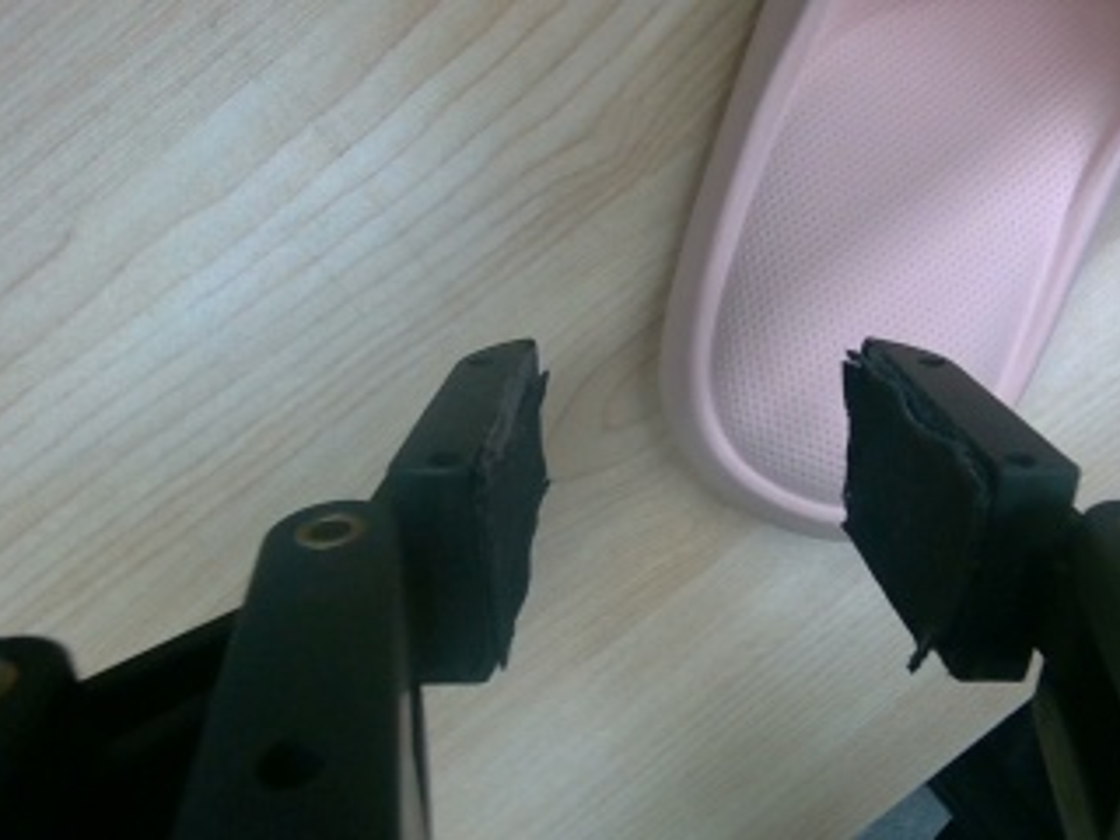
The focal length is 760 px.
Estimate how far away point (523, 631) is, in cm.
20.2
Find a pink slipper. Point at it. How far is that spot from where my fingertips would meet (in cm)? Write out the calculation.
Where the fingertips would meet: pixel (681, 387), depth ≈ 10.8 cm
Pink slipper: pixel (939, 120), depth ≈ 20.2 cm
Forward = object depth - fingertip depth = 20.2 - 10.8 = 9.4 cm
Right of the fingertips ≈ 7.3 cm
Down from the fingertips ≈ -7.6 cm
Distance = √(forward² + right² + down²) = √(9.4² + 7.3² + (-7.6)²) = 14.1 cm
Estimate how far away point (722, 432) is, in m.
0.20
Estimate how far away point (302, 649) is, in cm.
6.1
